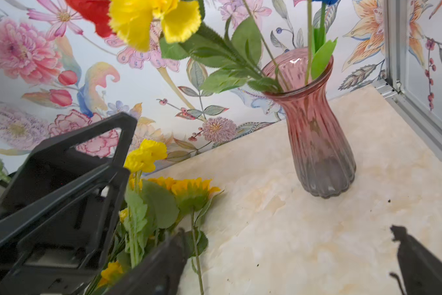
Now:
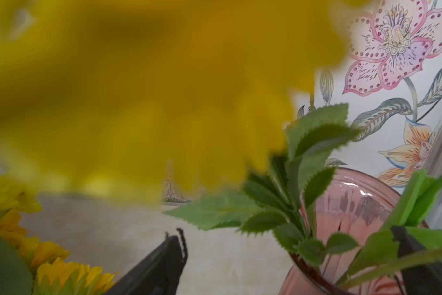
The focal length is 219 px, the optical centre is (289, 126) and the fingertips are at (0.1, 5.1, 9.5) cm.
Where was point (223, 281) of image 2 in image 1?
[270, 162]
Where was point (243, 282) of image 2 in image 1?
[282, 158]
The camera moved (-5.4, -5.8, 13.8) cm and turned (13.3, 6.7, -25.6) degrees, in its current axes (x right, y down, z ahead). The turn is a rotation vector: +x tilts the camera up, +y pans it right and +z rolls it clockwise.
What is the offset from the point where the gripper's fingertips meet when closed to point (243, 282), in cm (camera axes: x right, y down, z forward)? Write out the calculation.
Same point in image 1: (282, 158)
Lens distortion: small, but non-square pixels can throw off triangulation
Depth by eye ~ 30.4 cm
Right of the camera ~ -6.3 cm
Down from the camera ~ 20.2 cm
Offset = (right, down, depth) - fingertips = (-6.3, 20.2, 30.4) - (0.1, 5.1, 9.5) = (-6.4, 15.1, 20.9) cm
If I closed now, would that point be between the fingertips? no
